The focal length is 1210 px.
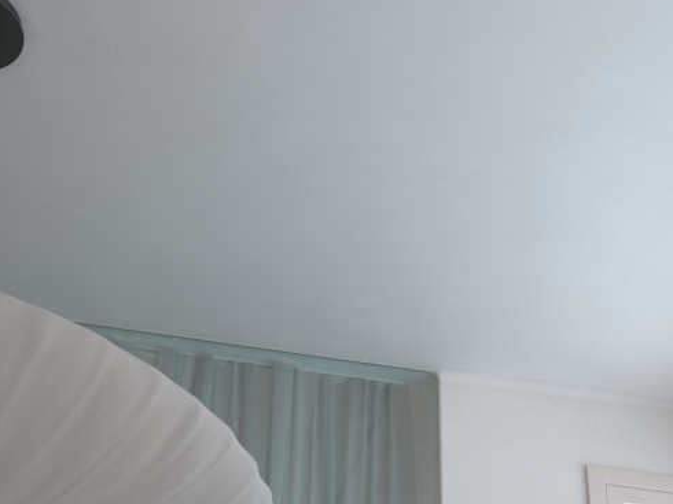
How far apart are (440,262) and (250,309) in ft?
1.91

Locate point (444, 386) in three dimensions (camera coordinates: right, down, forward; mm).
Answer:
(331, 415, 3745)

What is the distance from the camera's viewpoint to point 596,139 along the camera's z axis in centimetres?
293

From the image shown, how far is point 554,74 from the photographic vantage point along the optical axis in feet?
9.07

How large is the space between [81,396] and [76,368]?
0.13ft

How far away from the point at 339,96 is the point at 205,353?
1112 mm

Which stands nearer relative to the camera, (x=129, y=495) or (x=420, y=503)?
(x=129, y=495)

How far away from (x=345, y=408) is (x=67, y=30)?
57.8 inches

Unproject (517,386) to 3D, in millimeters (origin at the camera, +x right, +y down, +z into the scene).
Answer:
(561, 420, 3797)

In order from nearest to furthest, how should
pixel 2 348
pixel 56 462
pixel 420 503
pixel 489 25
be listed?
pixel 2 348, pixel 56 462, pixel 489 25, pixel 420 503

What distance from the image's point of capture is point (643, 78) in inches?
109

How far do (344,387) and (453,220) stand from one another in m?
0.75

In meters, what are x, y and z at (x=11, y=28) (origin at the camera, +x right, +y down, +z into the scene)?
(-0.70, -0.48, 2.64)

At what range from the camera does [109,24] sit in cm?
267

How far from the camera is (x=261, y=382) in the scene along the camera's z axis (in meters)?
3.62

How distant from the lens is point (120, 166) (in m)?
3.04

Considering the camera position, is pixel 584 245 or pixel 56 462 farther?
pixel 584 245

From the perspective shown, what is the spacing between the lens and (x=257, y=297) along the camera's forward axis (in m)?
3.48

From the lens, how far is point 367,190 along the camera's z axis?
3.09 meters

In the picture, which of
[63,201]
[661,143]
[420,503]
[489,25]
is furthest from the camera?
[420,503]

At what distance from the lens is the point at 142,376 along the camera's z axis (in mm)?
1583

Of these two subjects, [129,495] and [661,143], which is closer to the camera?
[129,495]

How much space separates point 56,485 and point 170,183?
157 centimetres
